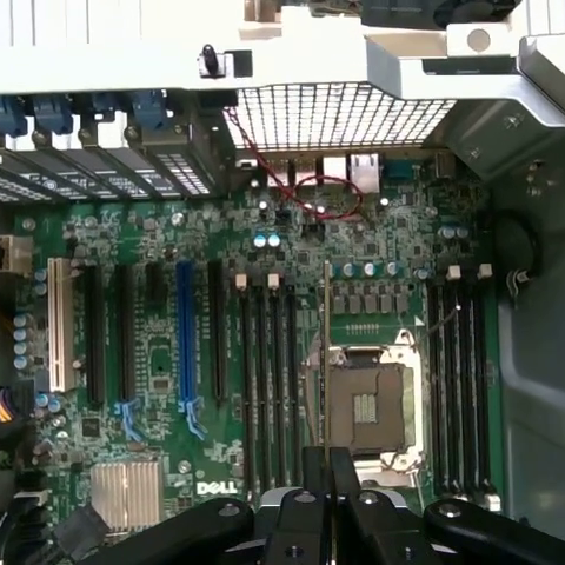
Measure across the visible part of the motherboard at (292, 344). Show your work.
True size ≈ 31.7 cm
Edge pixels: (16, 369), (494, 326)
Size in pixels = √((494 − 16)² + (369 − 326)²) = 480 px
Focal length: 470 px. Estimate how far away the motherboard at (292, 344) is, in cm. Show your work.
Distance from the camera = focal length × true size / size in pixels = 470 × 31.7 / 480 = 31.0 cm
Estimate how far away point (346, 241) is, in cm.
31.2
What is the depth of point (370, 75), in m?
0.163
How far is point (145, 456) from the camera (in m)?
0.307
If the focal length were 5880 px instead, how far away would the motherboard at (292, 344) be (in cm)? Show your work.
Distance from the camera = focal length × true size / size in pixels = 5880 × 31.7 / 480 = 388.3 cm
